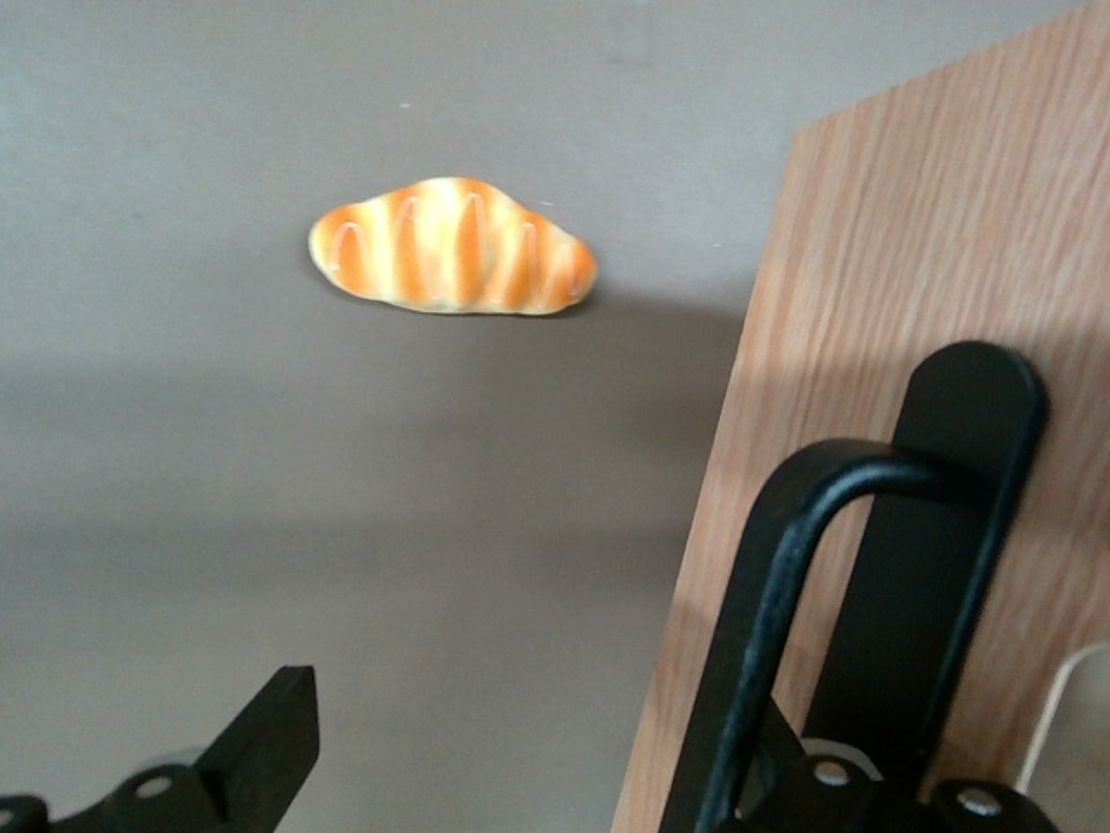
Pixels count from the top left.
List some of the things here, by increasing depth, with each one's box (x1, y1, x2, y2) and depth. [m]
1. wooden board with black handle: [612, 0, 1110, 833]; 0.136 m
2. toy bread: [309, 177, 597, 316]; 0.304 m

